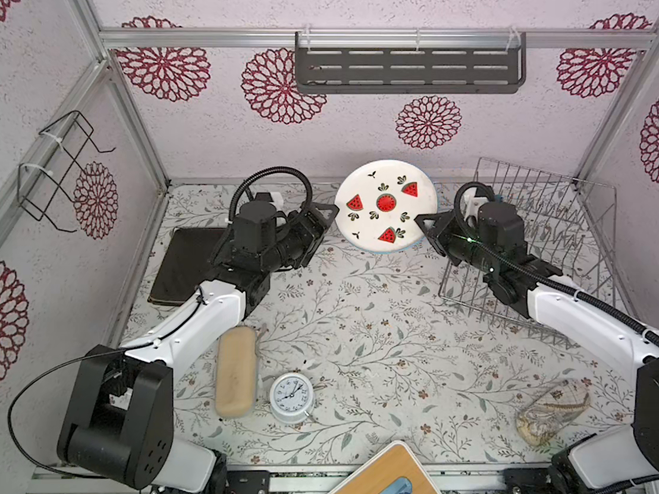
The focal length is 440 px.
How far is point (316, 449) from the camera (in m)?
0.81
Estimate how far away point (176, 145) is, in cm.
117.6
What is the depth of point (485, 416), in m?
0.85
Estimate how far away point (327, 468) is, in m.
0.79
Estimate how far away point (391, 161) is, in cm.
88.8
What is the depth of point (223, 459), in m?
0.69
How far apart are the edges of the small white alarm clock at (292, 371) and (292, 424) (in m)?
0.09
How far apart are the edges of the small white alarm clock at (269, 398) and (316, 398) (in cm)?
8.7
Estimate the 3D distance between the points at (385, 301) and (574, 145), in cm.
68.0
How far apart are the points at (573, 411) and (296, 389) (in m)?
0.52
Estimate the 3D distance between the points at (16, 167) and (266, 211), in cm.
43.0
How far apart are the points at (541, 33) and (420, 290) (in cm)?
61.7
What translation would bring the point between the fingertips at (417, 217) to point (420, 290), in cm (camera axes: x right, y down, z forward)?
3.0, 16.6, 16.9
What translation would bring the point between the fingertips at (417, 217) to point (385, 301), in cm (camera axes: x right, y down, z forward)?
-5.1, 18.8, 15.1
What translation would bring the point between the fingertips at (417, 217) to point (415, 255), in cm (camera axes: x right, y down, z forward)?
2.8, 9.1, 23.1
